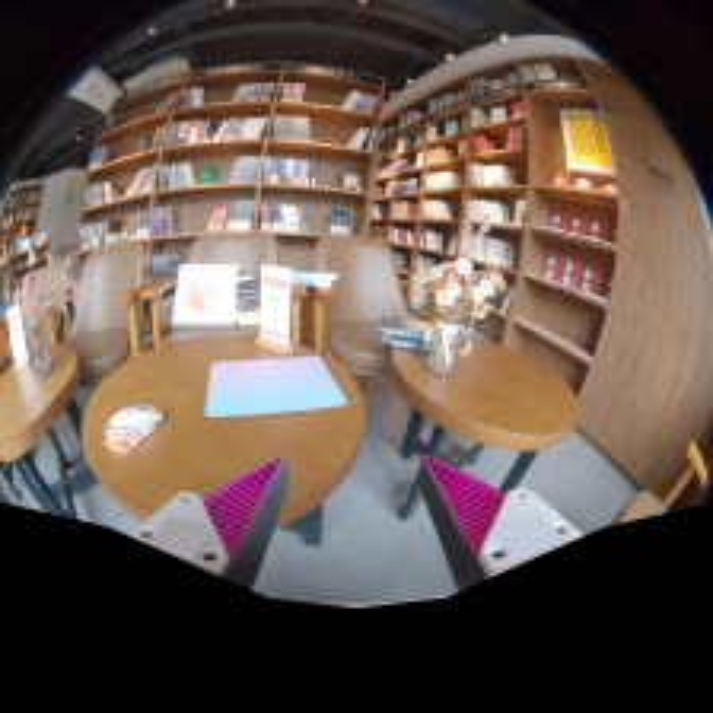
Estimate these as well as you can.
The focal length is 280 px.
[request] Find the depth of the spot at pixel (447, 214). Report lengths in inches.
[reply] 102.2 inches
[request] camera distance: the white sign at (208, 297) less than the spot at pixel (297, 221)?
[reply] yes
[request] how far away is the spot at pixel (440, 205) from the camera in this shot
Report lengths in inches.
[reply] 103.4 inches
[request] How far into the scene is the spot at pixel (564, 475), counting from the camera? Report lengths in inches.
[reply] 40.6 inches
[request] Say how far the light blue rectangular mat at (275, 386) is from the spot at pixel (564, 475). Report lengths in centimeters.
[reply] 145.6 centimeters
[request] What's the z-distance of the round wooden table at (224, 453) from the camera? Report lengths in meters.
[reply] 0.354 meters
